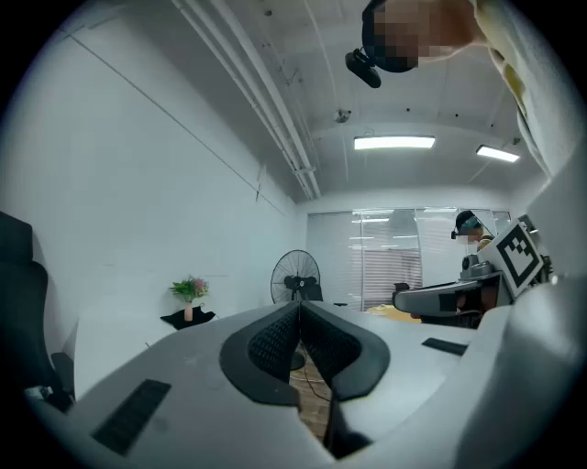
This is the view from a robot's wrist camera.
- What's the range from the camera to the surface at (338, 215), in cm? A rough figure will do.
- 265 cm
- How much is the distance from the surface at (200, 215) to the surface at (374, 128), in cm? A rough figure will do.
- 276 cm
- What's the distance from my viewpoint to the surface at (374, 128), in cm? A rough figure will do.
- 181 cm
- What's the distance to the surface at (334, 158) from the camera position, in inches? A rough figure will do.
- 111 in
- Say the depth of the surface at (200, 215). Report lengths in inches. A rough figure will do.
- 39 in
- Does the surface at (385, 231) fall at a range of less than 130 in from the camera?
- Yep
